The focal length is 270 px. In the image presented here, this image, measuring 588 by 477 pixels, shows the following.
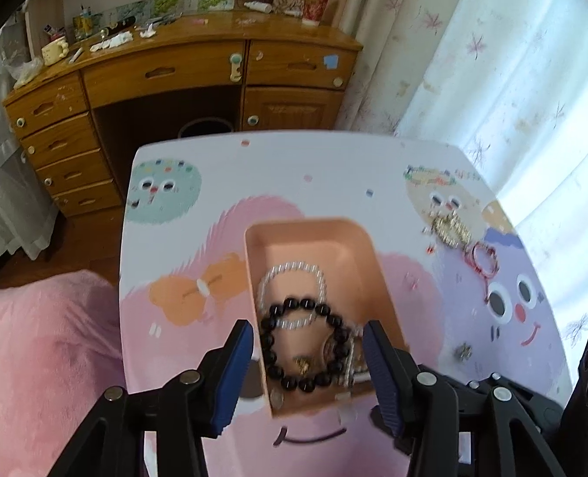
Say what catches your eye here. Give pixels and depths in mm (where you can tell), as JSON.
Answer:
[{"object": "black bead bracelet", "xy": [306, 343]}, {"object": "small charm", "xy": [463, 351], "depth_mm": 260}, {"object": "pink quilt", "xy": [23, 356]}, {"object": "gold ornament", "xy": [450, 228], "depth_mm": 365}, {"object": "pearl bracelet", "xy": [291, 287]}, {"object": "red cord bracelet", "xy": [482, 261]}]

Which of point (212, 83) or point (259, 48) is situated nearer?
point (259, 48)

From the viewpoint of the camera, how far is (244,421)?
0.197 m

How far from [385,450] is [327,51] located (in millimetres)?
902

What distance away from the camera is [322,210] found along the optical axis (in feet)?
1.113

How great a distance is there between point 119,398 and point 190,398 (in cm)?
2.5

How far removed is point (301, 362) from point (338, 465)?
114 millimetres

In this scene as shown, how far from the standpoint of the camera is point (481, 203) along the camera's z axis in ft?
1.399

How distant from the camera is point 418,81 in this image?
50.2 centimetres

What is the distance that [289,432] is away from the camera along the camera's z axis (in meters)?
0.196

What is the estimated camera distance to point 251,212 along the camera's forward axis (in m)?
0.319

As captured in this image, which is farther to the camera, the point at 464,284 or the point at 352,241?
the point at 464,284

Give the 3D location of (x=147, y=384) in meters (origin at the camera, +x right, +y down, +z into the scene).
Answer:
(-0.140, 0.133, 0.197)

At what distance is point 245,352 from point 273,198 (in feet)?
0.838

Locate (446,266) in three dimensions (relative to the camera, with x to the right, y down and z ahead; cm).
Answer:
(21.0, 3.5, 32.6)

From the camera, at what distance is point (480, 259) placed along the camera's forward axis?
1.137ft

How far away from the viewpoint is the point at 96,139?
670 millimetres

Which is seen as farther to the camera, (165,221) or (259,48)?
(259,48)
